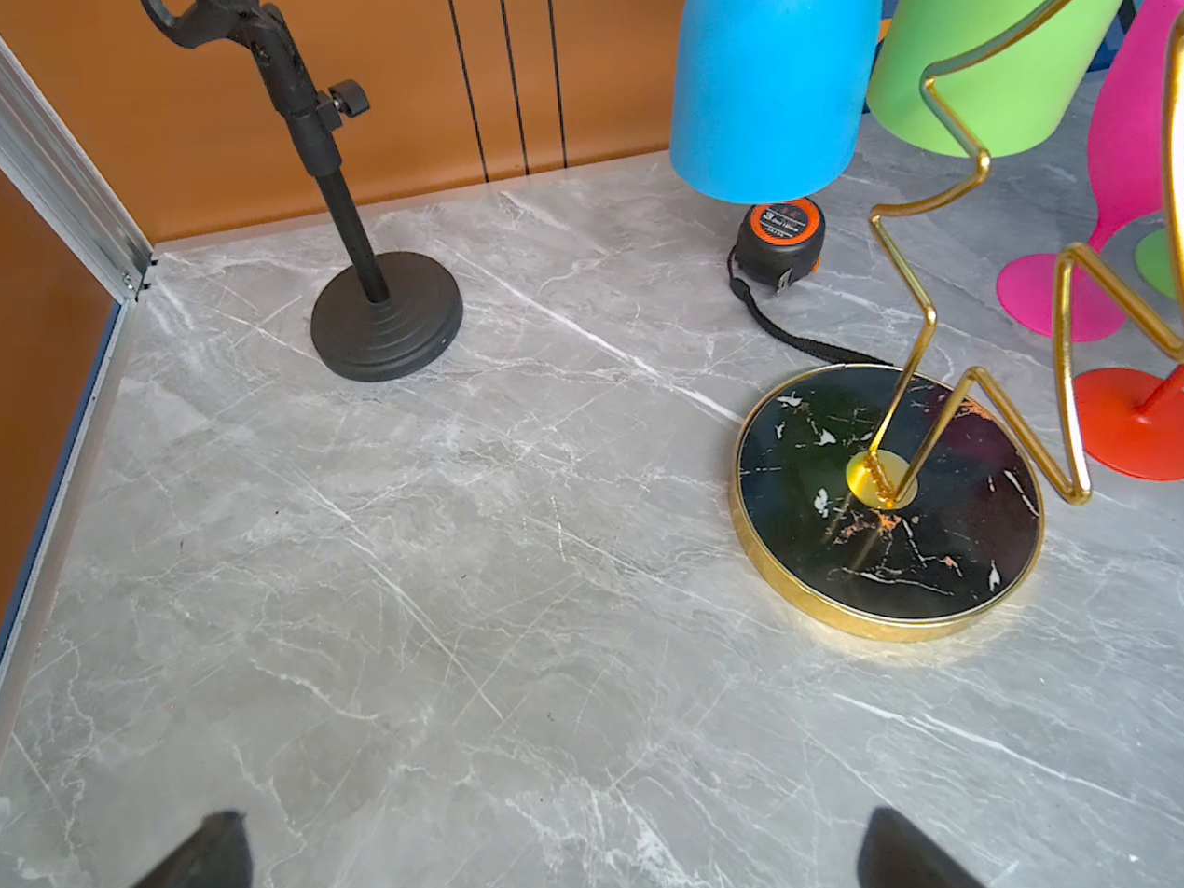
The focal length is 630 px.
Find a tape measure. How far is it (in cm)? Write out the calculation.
Pixel: (780, 236)
Opposite edges: (734, 252), (824, 239)
Span in the image = sqrt((824 - 734)**2 + (252 - 239)**2) = 91 px
Actual span ~ 5.8 cm
Distance = focal length * actual span / span in the image = 630 * 5.8 / 91 = 40.2 cm
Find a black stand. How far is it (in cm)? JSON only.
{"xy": [389, 306], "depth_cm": 44.4}
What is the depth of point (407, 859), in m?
0.291
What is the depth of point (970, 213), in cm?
46.2
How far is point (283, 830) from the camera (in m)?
0.303
